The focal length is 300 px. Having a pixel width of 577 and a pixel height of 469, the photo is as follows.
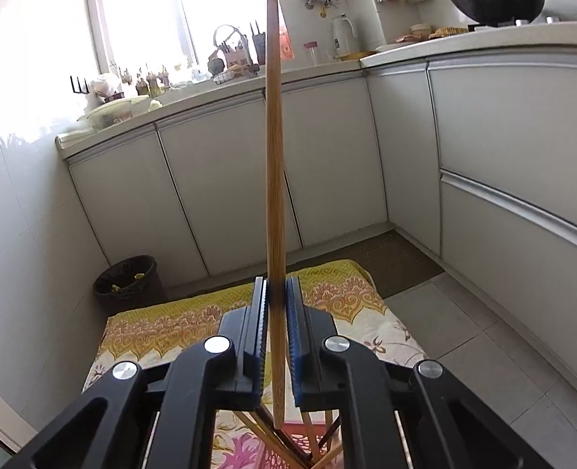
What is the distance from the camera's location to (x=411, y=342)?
440 mm

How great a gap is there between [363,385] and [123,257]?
124.2cm

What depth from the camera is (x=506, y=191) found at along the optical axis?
560 millimetres

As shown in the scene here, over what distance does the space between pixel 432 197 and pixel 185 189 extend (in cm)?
86.7

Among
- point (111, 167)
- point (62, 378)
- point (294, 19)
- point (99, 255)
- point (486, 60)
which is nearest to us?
point (486, 60)

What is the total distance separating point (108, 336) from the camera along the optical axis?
1.919 feet

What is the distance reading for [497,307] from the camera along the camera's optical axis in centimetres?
72.6

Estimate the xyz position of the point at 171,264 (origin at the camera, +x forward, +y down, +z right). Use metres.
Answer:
(1.151, 0.126, -0.475)

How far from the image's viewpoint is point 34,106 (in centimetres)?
68.6

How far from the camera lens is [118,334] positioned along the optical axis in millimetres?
588

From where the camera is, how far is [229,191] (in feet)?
3.566

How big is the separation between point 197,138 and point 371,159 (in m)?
0.685

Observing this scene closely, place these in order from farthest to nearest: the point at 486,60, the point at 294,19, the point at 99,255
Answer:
the point at 294,19 > the point at 99,255 > the point at 486,60

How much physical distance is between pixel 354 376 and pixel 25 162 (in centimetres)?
103.6

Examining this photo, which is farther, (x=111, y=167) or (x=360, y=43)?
(x=360, y=43)

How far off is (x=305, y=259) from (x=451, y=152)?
752 mm

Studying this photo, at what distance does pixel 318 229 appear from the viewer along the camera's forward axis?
1.238m

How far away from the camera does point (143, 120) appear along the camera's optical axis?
2.962ft

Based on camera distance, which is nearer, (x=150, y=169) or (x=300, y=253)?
(x=150, y=169)

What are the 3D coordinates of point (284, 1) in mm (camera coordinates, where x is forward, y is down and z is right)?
(1265, -1259, -9)

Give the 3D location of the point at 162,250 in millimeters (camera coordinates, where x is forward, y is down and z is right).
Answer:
(1119, 70, -503)

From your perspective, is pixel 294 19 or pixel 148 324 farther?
pixel 294 19

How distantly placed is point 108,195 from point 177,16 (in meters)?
1.146
